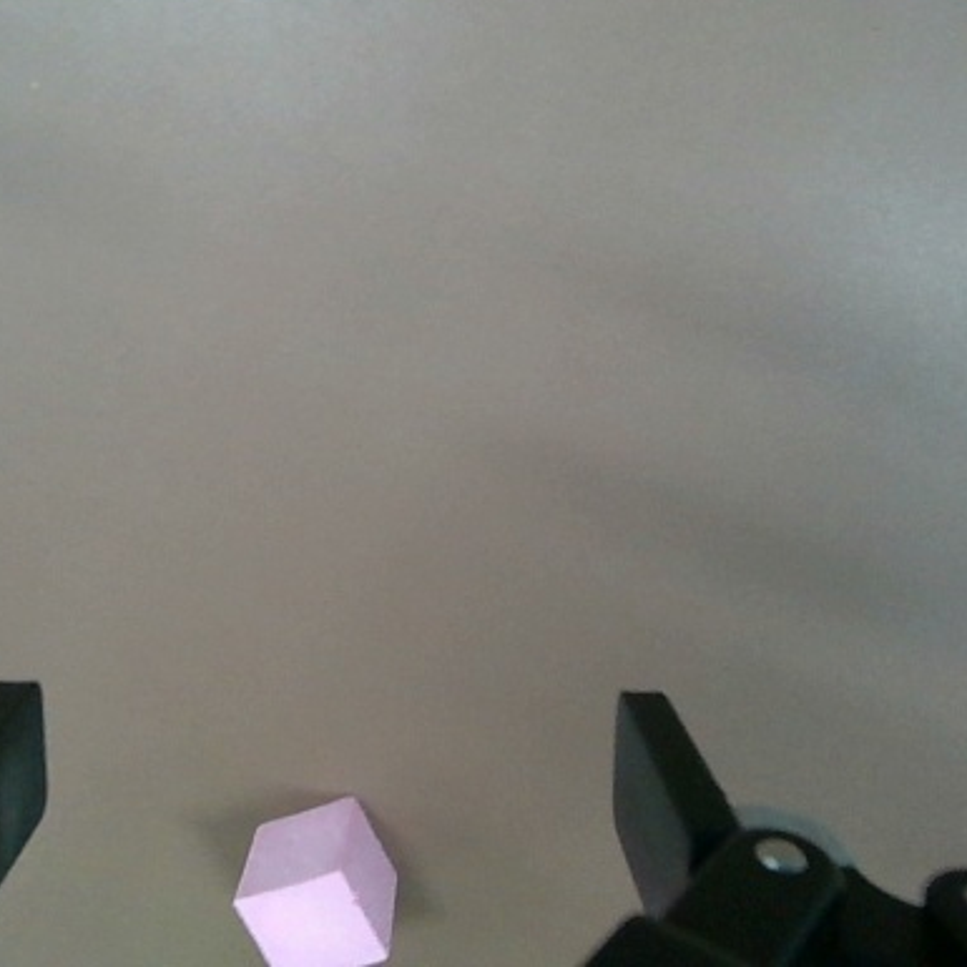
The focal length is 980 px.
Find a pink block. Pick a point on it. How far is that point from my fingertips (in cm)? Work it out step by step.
Where the fingertips would meet: pixel (331, 742), depth ≈ 16.4 cm
Pink block: pixel (315, 897), depth ≈ 50.0 cm
Ahead = object depth - fingertip depth = 50.0 - 16.4 = 33.6 cm
Right of the fingertips ≈ -3.0 cm
Down from the fingertips ≈ 20.8 cm
Total distance = sqrt(ahead^2 + right^2 + down^2) = sqrt(33.6^2 + (-3.0)^2 + 20.8^2) = 39.6 cm
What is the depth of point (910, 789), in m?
0.516
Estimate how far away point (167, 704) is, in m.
0.549
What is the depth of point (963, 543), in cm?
48.0
